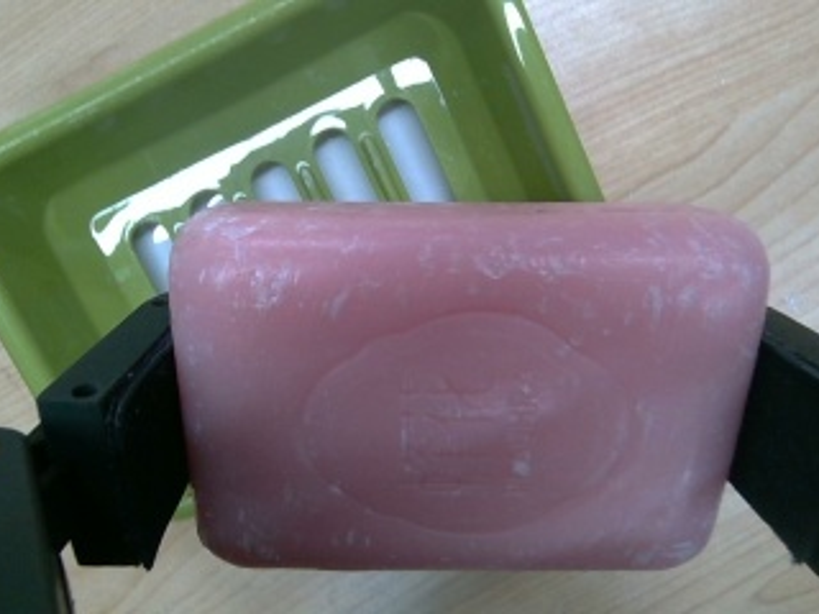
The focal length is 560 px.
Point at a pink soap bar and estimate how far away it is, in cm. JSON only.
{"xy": [467, 364], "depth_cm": 6.4}
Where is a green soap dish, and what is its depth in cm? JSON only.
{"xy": [293, 75], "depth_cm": 12.9}
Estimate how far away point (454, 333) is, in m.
0.06
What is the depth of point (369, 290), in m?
0.06
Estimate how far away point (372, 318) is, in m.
0.06
